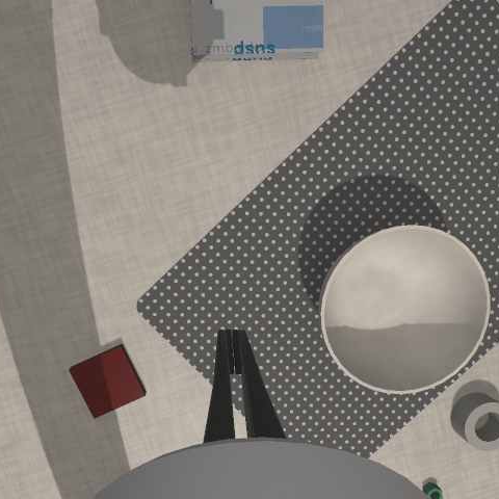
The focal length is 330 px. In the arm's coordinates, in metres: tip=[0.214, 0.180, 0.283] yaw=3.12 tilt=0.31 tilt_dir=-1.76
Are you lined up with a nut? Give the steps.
Nut: pixel (432, 491)
Spot straight below the gripper: (209, 268)
Error right in the image: about 0.239 m
Error up in the image: about -0.242 m
Image right, in the arm's axes = (cos(yaw), sin(yaw)) = (cos(3.12), sin(3.12)) = (-1.000, 0.022)
Image up, in the arm's axes = (-sin(yaw), cos(yaw)) = (-0.022, -1.000)
Move = error right * image right + error up * image up = 0.239 * (-1.000, 0.022) + (-0.242) * (-0.022, -1.000) = (-0.234, 0.247) m
Goal = tip + move = (0.214, 0.180) + (-0.234, 0.247) = (-0.020, 0.427) m
Distance to move = sqrt((-0.234)^2 + 0.247^2) = 0.340 m
Lined up (within 0.02 m)? 0.340 >= 0.02, so no
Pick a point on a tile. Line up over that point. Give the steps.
Tile: pixel (107, 381)
Spot straight below the gripper: (209, 268)
Error right in the image: about -0.102 m
Error up in the image: about -0.110 m
Image right, in the arm's axes = (cos(yaw), sin(yaw)) = (cos(3.12), sin(3.12)) = (-1.000, 0.022)
Image up, in the arm's axes = (-sin(yaw), cos(yaw)) = (-0.022, -1.000)
Move = error right * image right + error up * image up = -0.102 * (-1.000, 0.022) + (-0.110) * (-0.022, -1.000) = (0.104, 0.108) m
Goal = tip + move = (0.214, 0.180) + (0.104, 0.108) = (0.318, 0.288) m
Distance to move = sqrt(0.104^2 + 0.108^2) = 0.150 m
Lined up before the move (within 0.02 m)? 0.150 >= 0.02, so no
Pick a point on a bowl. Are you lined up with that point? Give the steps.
Bowl: pixel (404, 309)
Spot straight below the gripper: (209, 268)
Error right in the image: about 0.199 m
Error up in the image: about -0.043 m
Image right, in the arm's axes = (cos(yaw), sin(yaw)) = (cos(3.12), sin(3.12)) = (-1.000, 0.022)
Image up, in the arm's axes = (-sin(yaw), cos(yaw)) = (-0.022, -1.000)
Move = error right * image right + error up * image up = 0.199 * (-1.000, 0.022) + (-0.043) * (-0.022, -1.000) = (-0.198, 0.047) m
Goal = tip + move = (0.214, 0.180) + (-0.198, 0.047) = (0.016, 0.227) m
Distance to move = sqrt((-0.198)^2 + 0.047^2) = 0.204 m
Lined up (within 0.02 m)? 0.204 >= 0.02, so no
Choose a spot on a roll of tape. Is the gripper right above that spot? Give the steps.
Roll of tape: pixel (494, 424)
Spot straight below the gripper: (209, 268)
Error right in the image: about 0.301 m
Error up in the image: about -0.169 m
Image right, in the arm's axes = (cos(yaw), sin(yaw)) = (cos(3.12), sin(3.12)) = (-1.000, 0.022)
Image up, in the arm's axes = (-sin(yaw), cos(yaw)) = (-0.022, -1.000)
Move = error right * image right + error up * image up = 0.301 * (-1.000, 0.022) + (-0.169) * (-0.022, -1.000) = (-0.297, 0.176) m
Goal = tip + move = (0.214, 0.180) + (-0.297, 0.176) = (-0.083, 0.356) m
Distance to move = sqrt((-0.297)^2 + 0.176^2) = 0.345 m
Lined up (within 0.02 m)? 0.345 >= 0.02, so no
